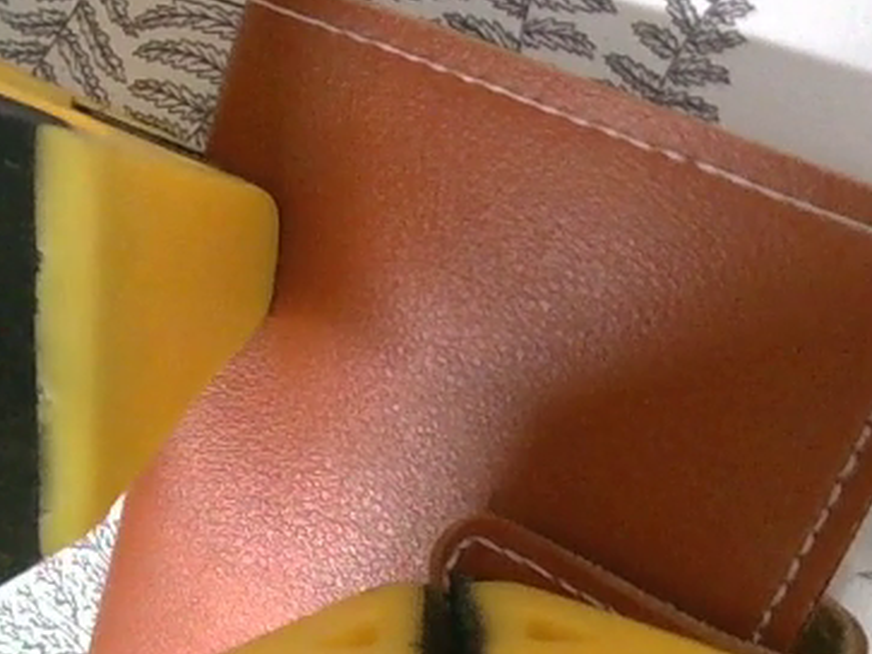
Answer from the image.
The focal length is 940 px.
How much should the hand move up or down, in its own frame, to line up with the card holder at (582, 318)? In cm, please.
2.9 up
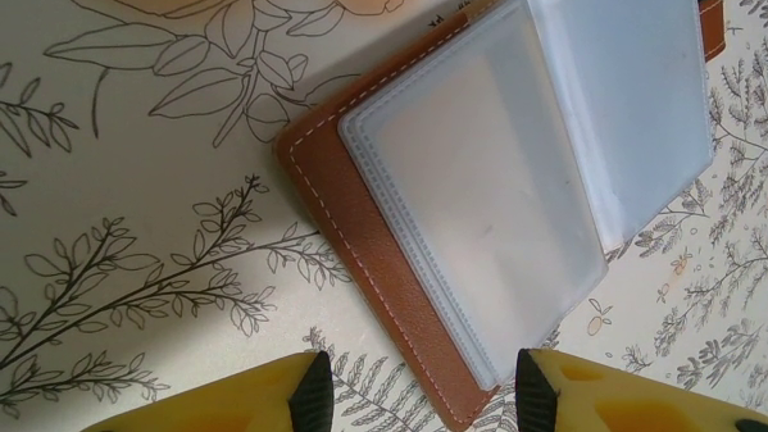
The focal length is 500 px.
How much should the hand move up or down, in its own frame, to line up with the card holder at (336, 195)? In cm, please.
2.4 up
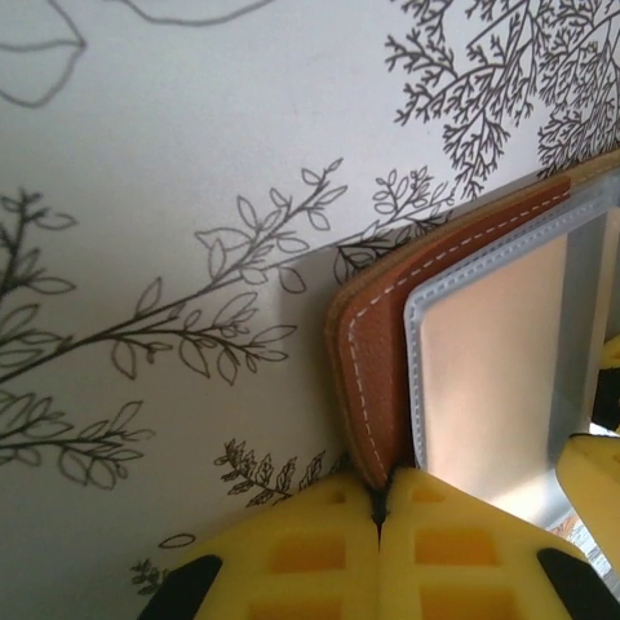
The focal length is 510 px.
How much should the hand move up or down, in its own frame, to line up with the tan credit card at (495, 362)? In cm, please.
2.4 up
